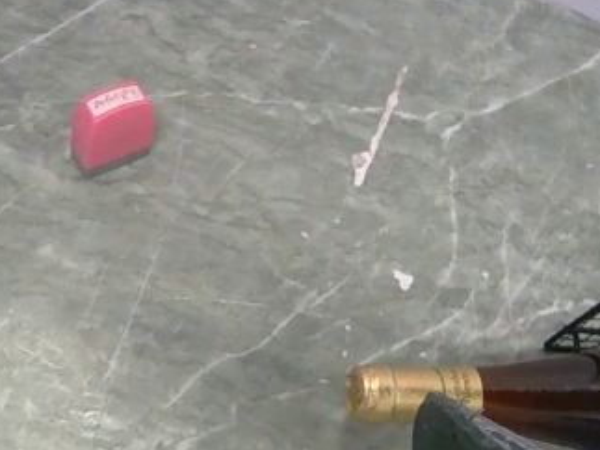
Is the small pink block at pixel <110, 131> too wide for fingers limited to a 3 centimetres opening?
yes
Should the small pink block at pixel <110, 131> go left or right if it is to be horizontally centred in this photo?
right
